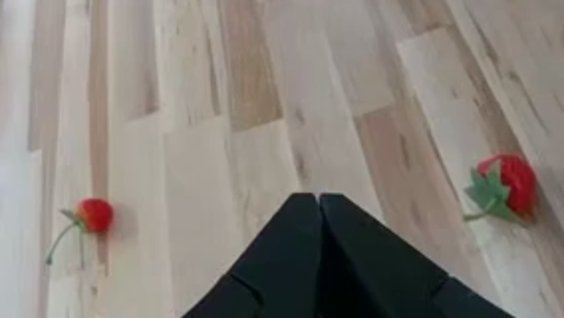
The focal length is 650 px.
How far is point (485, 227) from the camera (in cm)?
35.1
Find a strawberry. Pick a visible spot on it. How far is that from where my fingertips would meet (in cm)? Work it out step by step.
Where the fingertips would meet: at (328, 228), depth ≈ 11.0 cm
Strawberry: at (499, 191), depth ≈ 34.2 cm
Forward = object depth - fingertip depth = 34.2 - 11.0 = 23.2 cm
Right of the fingertips ≈ 11.3 cm
Down from the fingertips ≈ 2.1 cm
Straight-line distance = sqrt(forward^2 + right^2 + down^2) = sqrt(23.2^2 + 11.3^2 + 2.1^2) = 25.9 cm
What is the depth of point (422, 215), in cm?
36.7
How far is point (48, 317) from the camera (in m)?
0.407
